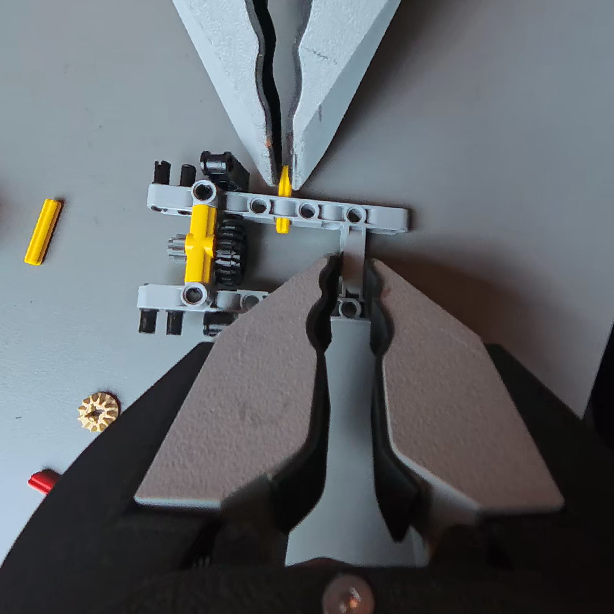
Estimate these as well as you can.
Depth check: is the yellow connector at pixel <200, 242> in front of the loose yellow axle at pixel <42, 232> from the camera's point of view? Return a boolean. True
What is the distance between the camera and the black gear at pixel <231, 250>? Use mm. 139 mm.
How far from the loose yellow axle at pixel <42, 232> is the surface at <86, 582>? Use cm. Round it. 13 cm.
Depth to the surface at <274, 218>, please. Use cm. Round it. 15 cm.
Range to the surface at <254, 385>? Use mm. 86 mm.
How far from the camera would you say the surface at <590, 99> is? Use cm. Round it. 15 cm.
